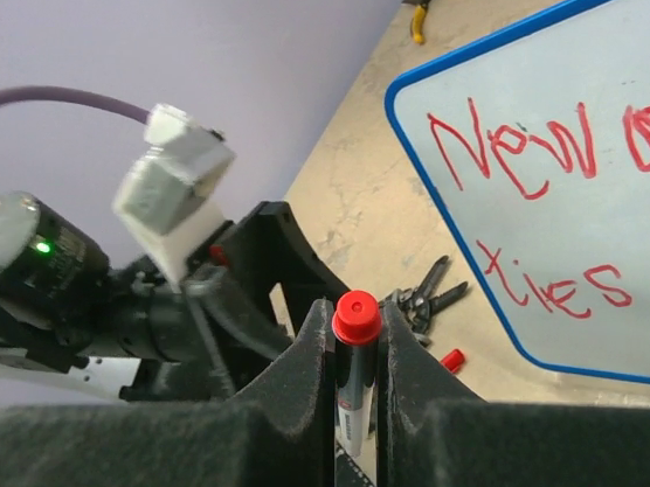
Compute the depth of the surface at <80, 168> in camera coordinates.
0.690 m
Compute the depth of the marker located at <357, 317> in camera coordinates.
0.121 m
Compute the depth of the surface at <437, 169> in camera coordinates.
0.273 m
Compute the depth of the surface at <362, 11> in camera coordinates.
0.801 m
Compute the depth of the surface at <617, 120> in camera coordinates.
0.193 m
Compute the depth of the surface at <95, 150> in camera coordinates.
0.692 m
